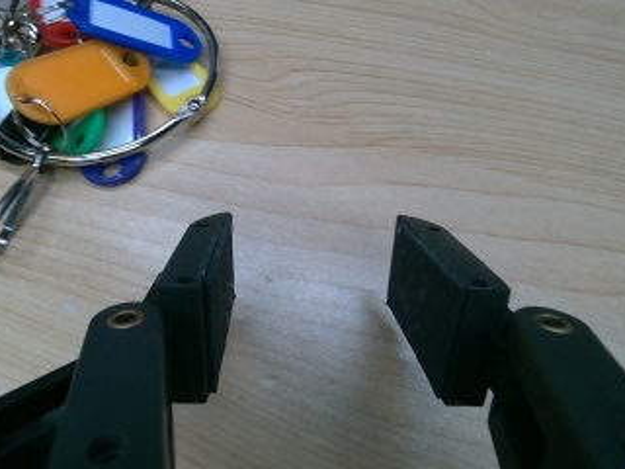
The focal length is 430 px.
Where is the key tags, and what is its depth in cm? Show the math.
Position in the image: (75, 83)
Opposite edges: (11, 103), (145, 59)
Size in pixels = sqrt((145 - 11)**2 + (103 - 59)**2) = 141 px
Real size ~ 4.7 cm
Distance = focal length * real size / size in pixels = 430 * 4.7 / 141 = 14.3 cm
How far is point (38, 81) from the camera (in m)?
0.127
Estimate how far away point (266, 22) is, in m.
0.179
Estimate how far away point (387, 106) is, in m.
0.154
